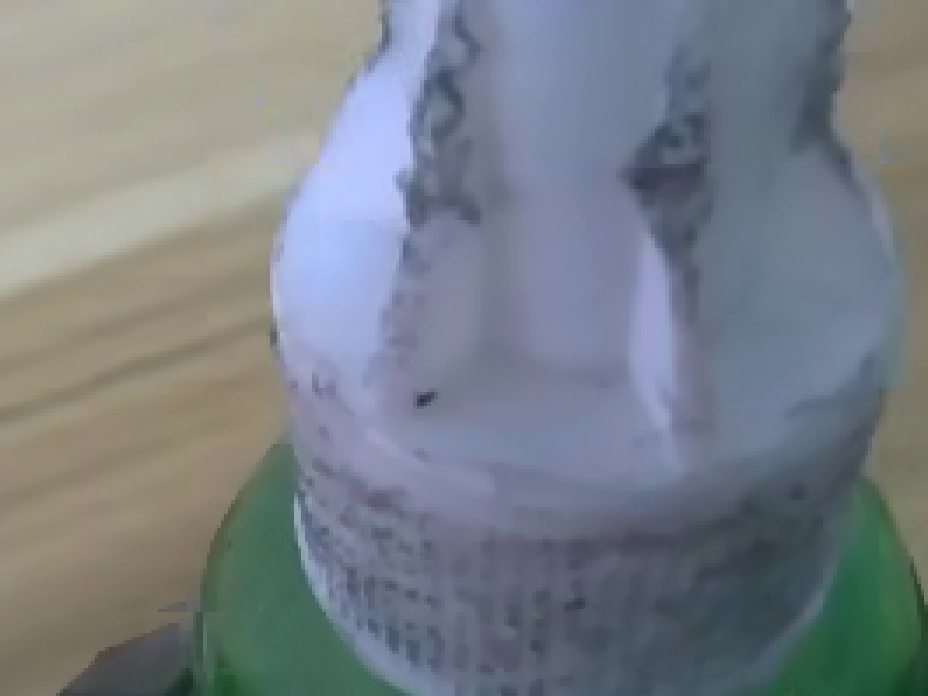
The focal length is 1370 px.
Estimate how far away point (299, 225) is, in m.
0.056
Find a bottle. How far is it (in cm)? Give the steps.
Position in the image: (565, 680)
Opposite edges: (288, 400), (880, 400)
Size in the image = 880 - 288 = 592 px
Physical size ≈ 2.4 cm
Distance from the camera = focal length · physical size / size in the image = 1370 · 2.4 / 592 = 5.6 cm
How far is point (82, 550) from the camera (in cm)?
12.5
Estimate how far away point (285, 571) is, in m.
0.067
